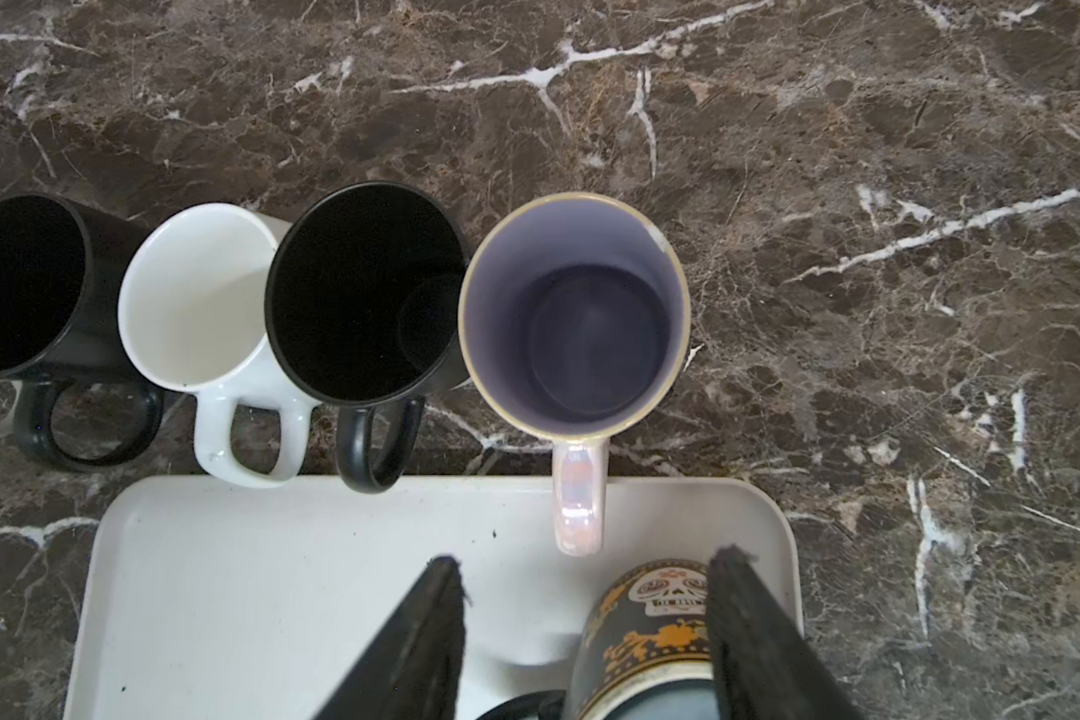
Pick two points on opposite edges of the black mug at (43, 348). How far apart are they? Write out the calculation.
True size ≈ 12.1 cm
Edge pixels: (31, 194), (53, 465)
Size in pixels = √((53 − 31)² + (465 − 194)²) = 272 px
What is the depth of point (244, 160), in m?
0.349
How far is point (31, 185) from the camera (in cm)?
35.8
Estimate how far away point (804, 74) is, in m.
0.328
